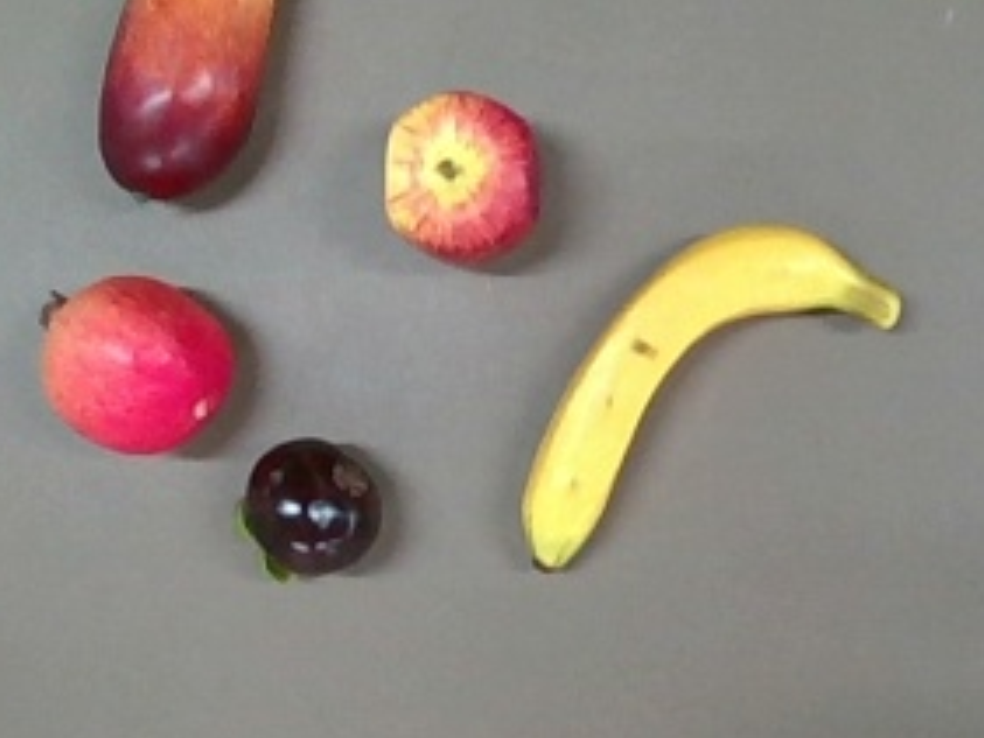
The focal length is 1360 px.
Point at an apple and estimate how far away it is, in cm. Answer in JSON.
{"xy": [460, 148], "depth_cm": 55.0}
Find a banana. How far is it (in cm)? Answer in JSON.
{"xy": [747, 271], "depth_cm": 57.0}
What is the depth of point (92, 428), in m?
0.583
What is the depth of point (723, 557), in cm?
61.6
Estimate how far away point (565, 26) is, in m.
0.604
